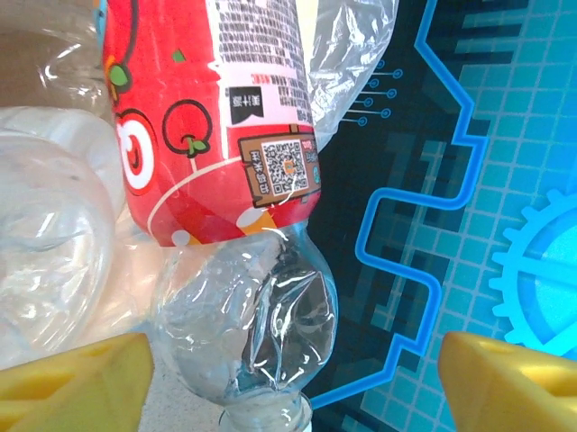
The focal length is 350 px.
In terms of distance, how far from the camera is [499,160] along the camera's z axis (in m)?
0.507

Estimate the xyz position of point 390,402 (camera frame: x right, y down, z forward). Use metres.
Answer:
(0.151, 0.275, 0.524)

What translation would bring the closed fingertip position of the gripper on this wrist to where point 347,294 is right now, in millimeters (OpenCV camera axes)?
(95, 92, 499)

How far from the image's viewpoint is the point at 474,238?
1.661ft

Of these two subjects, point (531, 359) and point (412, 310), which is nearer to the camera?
point (531, 359)

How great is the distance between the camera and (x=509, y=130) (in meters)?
0.506

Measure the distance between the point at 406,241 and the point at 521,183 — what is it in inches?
7.00

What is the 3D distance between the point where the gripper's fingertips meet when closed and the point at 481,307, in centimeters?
48.1

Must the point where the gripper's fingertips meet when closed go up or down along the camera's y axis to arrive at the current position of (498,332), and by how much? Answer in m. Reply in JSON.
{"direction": "down", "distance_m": 0.117}

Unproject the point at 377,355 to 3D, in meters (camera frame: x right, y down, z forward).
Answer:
(0.136, 0.213, 0.547)

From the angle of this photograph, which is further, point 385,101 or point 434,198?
point 385,101

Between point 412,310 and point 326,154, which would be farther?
point 326,154

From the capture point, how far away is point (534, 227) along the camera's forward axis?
0.470m

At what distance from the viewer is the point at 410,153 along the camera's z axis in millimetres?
578

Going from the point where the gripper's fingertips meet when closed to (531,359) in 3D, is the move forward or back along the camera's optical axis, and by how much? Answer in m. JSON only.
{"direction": "back", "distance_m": 0.021}

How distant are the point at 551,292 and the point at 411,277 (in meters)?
0.176

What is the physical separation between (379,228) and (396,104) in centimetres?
21.7

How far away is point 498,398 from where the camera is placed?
0.226 ft

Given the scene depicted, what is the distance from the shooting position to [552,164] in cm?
47.2

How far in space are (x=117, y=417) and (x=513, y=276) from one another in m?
0.523

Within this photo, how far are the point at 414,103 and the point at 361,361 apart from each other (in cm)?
43.4

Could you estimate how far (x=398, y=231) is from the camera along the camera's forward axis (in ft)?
1.858

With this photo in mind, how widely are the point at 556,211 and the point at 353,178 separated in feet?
0.971

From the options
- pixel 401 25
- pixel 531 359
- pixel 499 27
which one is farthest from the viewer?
pixel 401 25

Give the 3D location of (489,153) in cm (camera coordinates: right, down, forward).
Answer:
(29.3, -9.8, 51.5)

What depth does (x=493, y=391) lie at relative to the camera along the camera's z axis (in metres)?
0.070

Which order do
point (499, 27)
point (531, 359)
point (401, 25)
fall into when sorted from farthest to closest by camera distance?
point (401, 25) → point (499, 27) → point (531, 359)
